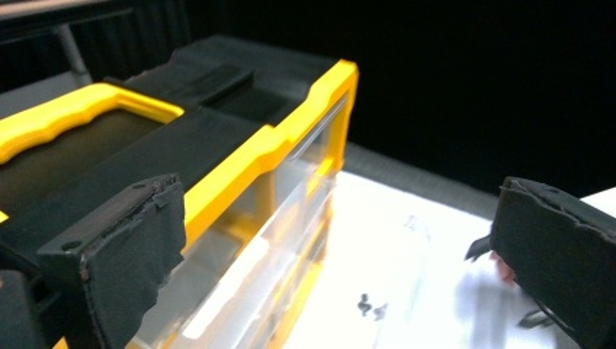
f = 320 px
Is the spot at (481, 175) nearer than 200 cm to the camera or not?
A) No
B) Yes
Answer:
B
Relative to the camera, is the spot at (22, 23) nearer than the spot at (615, 169)?
A) Yes
B) No
Answer:
A
From the camera's point of view, is the spot at (459, 188) or the spot at (558, 35) farther away?
A) the spot at (459, 188)
B) the spot at (558, 35)
Answer:
A
Distance between the spot at (615, 169) and the spot at (22, 23) please
A) 416.4 cm
B) 279.3 cm
C) 125.6 cm
D) 187.3 cm
Answer:
D
how far apart the spot at (605, 165) and the spot at (560, 156)
A) 13.1 cm
B) 26.4 cm
C) 6.5 cm
Answer:
A
depth of the spot at (605, 165)
A) 110.7 cm
B) 71.9 cm
C) 46.7 cm
D) 170.5 cm
Answer:
A
Estimate depth: the spot at (560, 156).
A) 219.9 cm
B) 116.0 cm
C) 61.2 cm
D) 416.7 cm
Answer:
B
